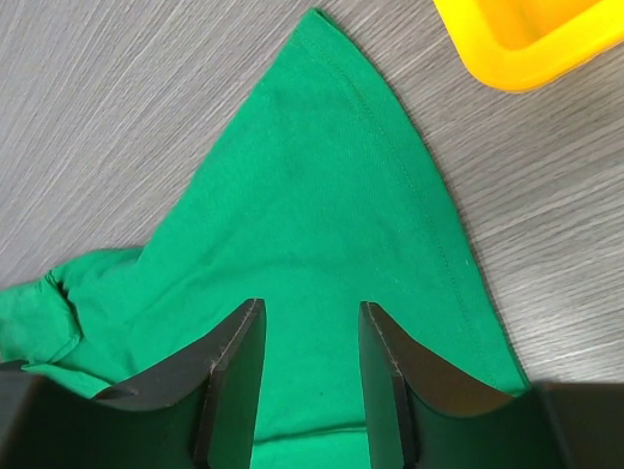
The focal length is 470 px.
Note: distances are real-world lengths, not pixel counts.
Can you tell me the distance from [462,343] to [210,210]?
0.593 feet

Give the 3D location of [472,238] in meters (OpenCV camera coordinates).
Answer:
(0.078, 0.002, 0.225)

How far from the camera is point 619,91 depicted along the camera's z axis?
0.602 feet

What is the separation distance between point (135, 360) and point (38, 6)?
30.8 centimetres

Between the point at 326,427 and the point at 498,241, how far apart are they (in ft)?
0.538

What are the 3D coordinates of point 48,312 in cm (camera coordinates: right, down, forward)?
(-26.3, 7.8, 46.4)

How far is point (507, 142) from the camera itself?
21.0cm

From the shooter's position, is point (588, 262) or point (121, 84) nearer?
point (588, 262)

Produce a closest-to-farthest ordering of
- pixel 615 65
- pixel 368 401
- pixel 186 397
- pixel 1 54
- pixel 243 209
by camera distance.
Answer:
pixel 186 397 → pixel 368 401 → pixel 615 65 → pixel 243 209 → pixel 1 54

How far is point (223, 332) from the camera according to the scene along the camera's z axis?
4.26 inches

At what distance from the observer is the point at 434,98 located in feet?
0.739

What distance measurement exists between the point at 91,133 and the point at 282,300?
22.2 centimetres

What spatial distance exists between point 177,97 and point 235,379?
10.66 inches

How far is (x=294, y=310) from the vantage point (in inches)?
11.64

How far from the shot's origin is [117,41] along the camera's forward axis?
34.9 cm

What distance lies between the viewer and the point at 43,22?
39.7cm

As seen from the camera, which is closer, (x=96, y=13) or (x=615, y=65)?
(x=615, y=65)

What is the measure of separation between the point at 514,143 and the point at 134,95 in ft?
0.879

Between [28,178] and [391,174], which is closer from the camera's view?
[391,174]

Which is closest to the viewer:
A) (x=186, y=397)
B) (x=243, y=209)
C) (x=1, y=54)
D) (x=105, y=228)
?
(x=186, y=397)

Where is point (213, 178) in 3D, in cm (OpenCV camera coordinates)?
(-6.4, -3.7, 31.0)

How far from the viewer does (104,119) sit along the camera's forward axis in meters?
0.374

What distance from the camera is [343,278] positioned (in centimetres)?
27.1
